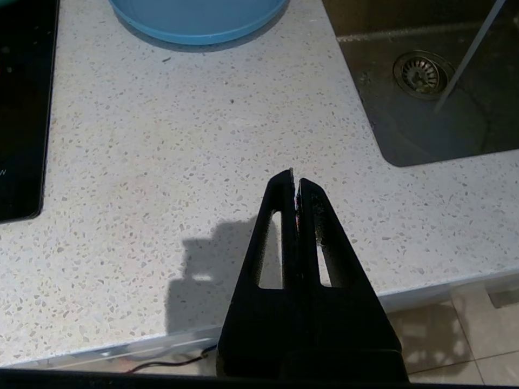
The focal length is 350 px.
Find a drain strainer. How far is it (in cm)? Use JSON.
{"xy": [424, 72], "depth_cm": 61.7}
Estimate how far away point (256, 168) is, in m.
0.29
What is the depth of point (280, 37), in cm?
35.6
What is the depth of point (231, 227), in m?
0.27
